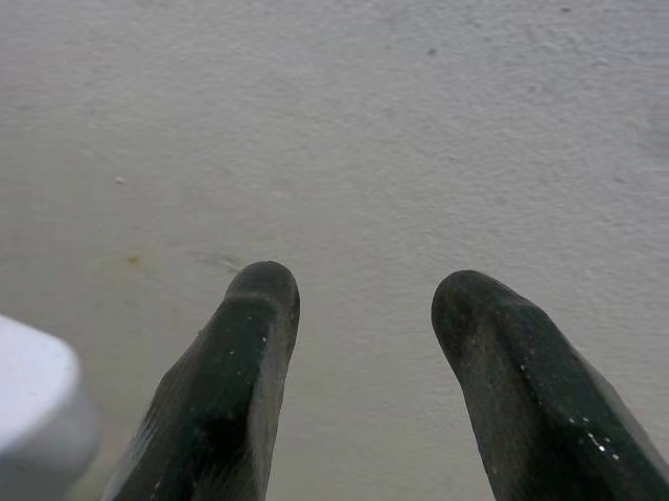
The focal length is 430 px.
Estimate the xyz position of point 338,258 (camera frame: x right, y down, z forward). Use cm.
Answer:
(0.0, 0.5, 24.8)

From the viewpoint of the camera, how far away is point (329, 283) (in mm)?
258

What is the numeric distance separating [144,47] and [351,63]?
116 mm

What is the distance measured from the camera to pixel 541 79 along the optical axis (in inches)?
6.88

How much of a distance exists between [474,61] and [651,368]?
17.6 centimetres

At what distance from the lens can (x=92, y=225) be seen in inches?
11.97

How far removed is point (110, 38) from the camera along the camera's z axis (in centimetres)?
23.1

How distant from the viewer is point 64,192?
298mm

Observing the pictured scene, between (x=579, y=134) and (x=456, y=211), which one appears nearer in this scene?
(x=579, y=134)

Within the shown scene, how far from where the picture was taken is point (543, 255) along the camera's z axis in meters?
0.206

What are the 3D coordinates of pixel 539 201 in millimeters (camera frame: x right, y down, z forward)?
(93, -22, 195)

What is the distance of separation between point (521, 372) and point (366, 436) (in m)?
0.274

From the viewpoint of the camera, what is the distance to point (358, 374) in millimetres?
283

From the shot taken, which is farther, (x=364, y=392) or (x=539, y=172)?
(x=364, y=392)

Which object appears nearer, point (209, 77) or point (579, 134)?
point (579, 134)

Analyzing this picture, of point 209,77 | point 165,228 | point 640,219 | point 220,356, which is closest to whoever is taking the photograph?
point 220,356

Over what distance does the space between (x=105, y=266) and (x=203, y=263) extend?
91 mm

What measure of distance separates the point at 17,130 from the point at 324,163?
219 mm

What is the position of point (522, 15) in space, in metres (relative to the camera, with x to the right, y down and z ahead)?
(0.073, -0.093, 0.168)

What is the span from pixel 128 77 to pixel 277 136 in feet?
0.311

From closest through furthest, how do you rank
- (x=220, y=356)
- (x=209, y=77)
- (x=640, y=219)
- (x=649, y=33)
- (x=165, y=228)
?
(x=220, y=356), (x=649, y=33), (x=640, y=219), (x=209, y=77), (x=165, y=228)

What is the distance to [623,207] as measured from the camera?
0.185 m

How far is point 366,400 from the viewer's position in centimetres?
29.2
